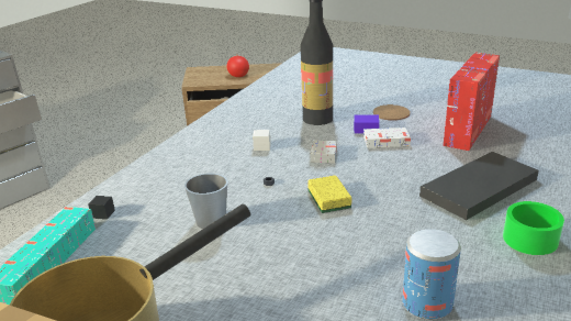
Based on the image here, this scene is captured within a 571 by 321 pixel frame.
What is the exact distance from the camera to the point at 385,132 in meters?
1.310

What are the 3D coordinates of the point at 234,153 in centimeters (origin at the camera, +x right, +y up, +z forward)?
(-11.0, 1.5, 129.6)

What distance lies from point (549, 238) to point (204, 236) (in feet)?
1.785

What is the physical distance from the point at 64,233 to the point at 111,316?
0.639 ft

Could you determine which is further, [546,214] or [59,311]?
[546,214]

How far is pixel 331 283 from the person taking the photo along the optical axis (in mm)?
883

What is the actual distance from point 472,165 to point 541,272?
12.63 inches

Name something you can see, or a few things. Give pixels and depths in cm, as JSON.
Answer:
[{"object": "cup", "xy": [206, 202], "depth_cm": 99.7}, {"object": "bottle", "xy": [316, 67], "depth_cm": 134.9}, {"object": "block", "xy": [101, 207], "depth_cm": 106.7}, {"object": "box", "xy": [323, 152], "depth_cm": 123.5}]

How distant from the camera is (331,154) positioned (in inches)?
48.26

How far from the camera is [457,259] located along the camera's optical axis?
761mm

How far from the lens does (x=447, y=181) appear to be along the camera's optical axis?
109.7 centimetres

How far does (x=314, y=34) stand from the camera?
4.357 feet

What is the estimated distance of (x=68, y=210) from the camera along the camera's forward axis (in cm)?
102.9

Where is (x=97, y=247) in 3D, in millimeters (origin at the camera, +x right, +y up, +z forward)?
(-313, -147, 1000)

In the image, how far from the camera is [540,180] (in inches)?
44.50

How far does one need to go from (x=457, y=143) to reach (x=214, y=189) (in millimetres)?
556
